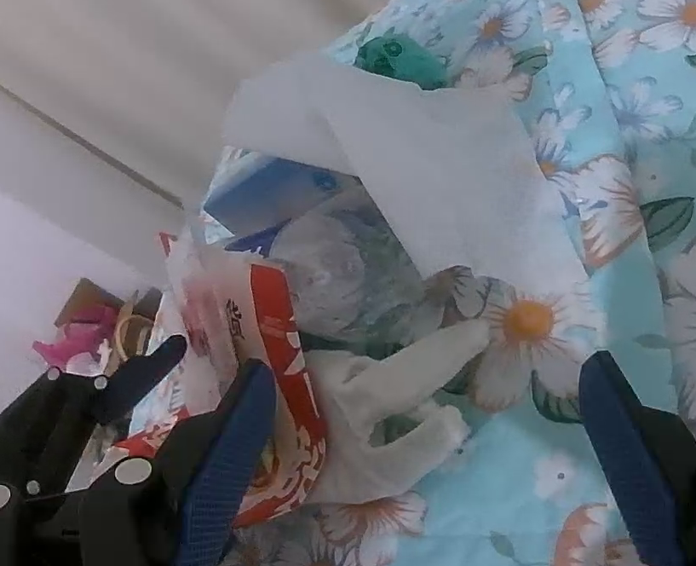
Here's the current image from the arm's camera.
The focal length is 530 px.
**Question:** Depth of the point at 275,271 from the viewer? Give it in mm.
**Answer:** The camera is 210 millimetres from the point at 275,271.

**Question:** depth of the point at 325,291
Give it in mm.
**Answer:** Looks like 246 millimetres.

**Question:** At what distance from the camera does the point at 407,55 appear? Give it in mm.
**Answer:** Depth: 287 millimetres.

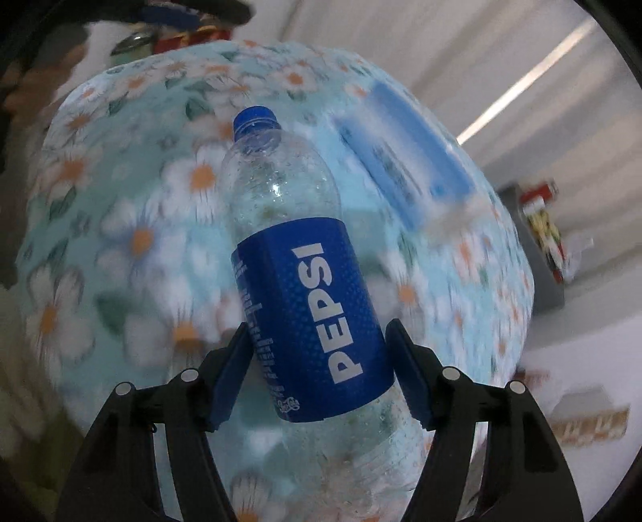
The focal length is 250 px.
**Question:** Depth of the point at 432,400 from the viewer? Give it in mm.
**Answer:** The camera is 65 millimetres from the point at 432,400.

**Question:** depth of the point at 280,89
Give it in mm.
**Answer:** Looks like 208 millimetres.

**Question:** At what distance from the camera does the point at 382,310 appear? Give it in mm.
**Answer:** Depth: 164 millimetres.

